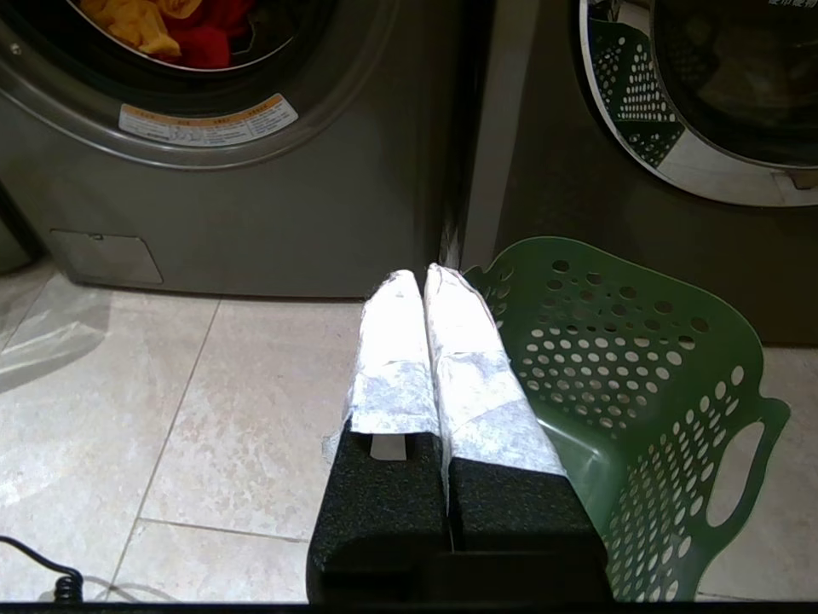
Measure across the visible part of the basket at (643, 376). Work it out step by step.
True span ≈ 32.4 cm
Edges: (582, 243), (723, 548)
Span in pixels = √((723 − 582)² + (548 − 243)²) = 336 px
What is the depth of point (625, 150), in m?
0.625
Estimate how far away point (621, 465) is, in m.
0.761
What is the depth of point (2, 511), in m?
0.755
